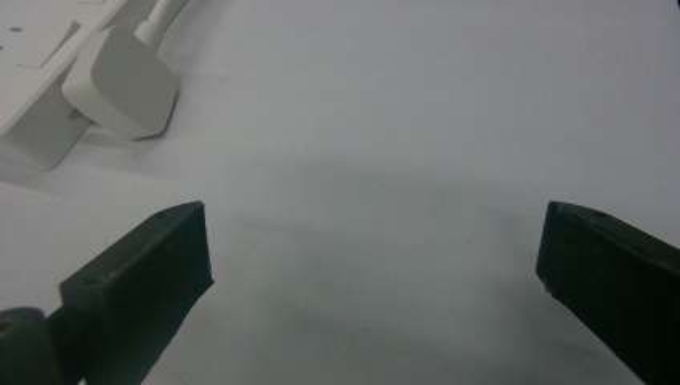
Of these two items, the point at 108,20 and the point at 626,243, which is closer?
the point at 626,243

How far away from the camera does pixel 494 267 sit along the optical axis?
0.111 metres

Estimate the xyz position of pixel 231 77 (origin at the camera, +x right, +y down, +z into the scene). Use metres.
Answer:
(-0.052, -0.055, 0.168)

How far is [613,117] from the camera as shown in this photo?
0.133 m

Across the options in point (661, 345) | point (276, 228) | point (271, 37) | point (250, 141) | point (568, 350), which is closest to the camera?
point (661, 345)

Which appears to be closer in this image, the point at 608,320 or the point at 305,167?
the point at 608,320

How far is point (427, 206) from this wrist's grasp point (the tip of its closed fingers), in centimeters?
2.5

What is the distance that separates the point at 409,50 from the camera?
0.164 meters

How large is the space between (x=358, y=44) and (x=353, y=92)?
0.105 feet

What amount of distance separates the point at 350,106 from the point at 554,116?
8.1 cm

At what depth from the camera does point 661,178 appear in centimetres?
11.9

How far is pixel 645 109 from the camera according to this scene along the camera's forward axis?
13.3 centimetres

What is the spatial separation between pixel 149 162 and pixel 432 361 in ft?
0.435

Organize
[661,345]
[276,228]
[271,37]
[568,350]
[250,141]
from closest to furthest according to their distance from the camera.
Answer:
[661,345]
[568,350]
[276,228]
[250,141]
[271,37]

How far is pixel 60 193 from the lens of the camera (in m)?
0.145

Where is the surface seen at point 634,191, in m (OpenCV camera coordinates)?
(0.100, 0.000, 0.118)

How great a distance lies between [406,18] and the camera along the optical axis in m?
0.175

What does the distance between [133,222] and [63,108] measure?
64mm

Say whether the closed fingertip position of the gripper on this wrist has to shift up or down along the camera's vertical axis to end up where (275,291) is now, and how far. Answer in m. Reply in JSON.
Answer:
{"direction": "down", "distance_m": 0.026}

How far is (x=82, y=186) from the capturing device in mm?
146

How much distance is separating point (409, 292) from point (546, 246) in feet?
0.139

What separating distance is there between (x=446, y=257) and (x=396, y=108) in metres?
0.067

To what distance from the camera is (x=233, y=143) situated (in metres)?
0.148

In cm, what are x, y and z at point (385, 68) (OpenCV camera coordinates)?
(2.1, -5.7, 16.0)

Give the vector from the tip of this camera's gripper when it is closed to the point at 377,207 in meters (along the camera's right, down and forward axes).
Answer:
(0.005, -0.001, 0.013)

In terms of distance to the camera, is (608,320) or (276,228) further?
(276,228)

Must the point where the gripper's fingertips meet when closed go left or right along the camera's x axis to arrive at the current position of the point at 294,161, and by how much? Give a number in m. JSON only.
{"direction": "left", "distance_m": 0.027}
